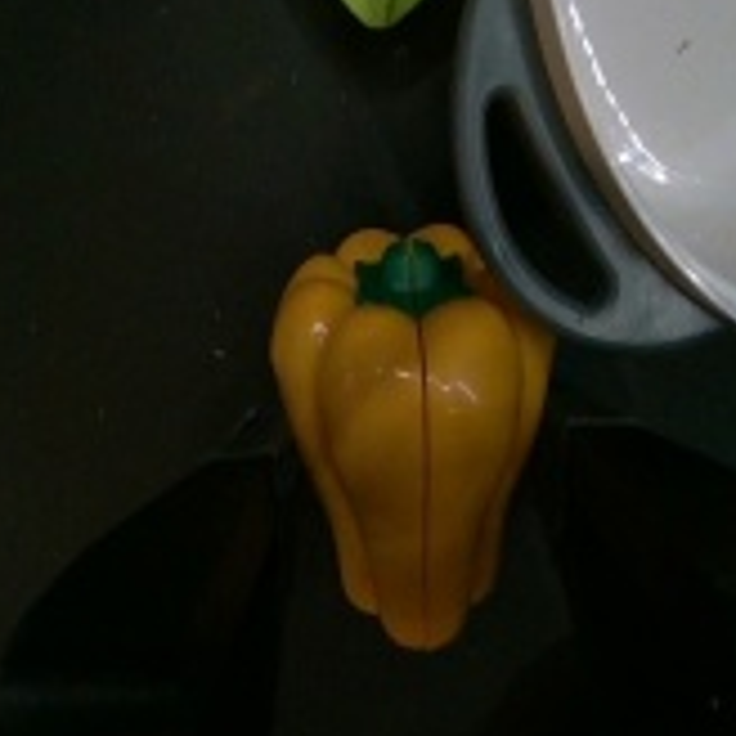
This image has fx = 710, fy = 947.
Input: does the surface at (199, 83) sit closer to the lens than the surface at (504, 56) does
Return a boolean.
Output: false
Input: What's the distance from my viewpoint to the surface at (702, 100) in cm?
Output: 14.4 centimetres
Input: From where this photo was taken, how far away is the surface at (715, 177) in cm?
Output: 14.4 centimetres
